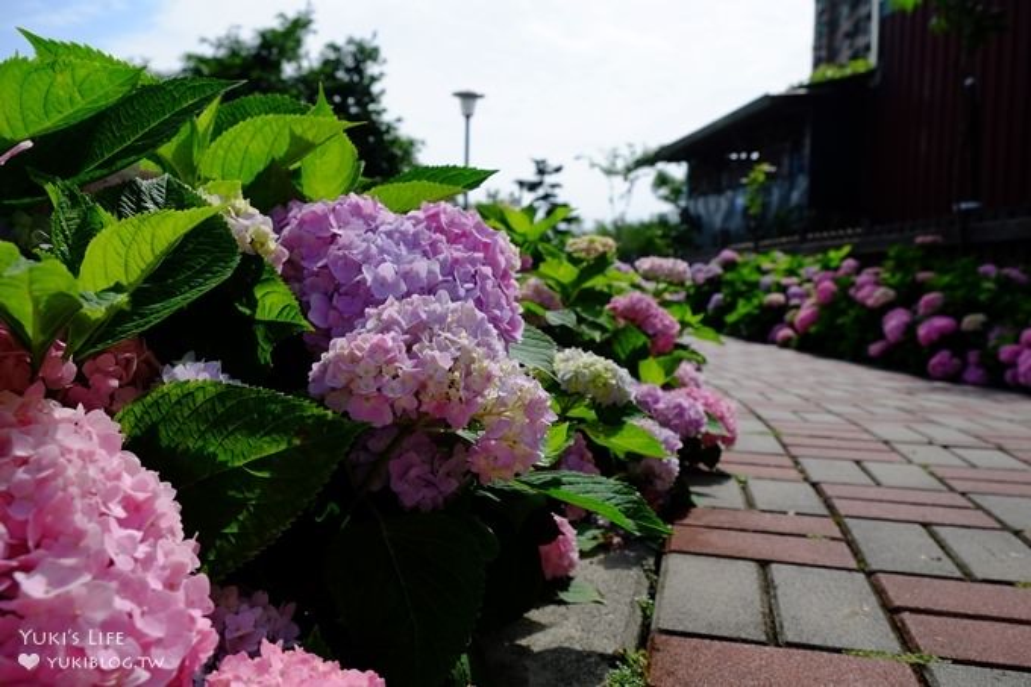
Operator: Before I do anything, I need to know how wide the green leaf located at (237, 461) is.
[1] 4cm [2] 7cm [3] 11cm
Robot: 3
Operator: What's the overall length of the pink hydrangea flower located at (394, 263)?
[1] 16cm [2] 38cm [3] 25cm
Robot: 1
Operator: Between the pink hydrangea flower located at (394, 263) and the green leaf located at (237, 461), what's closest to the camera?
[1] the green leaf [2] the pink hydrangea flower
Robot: 1
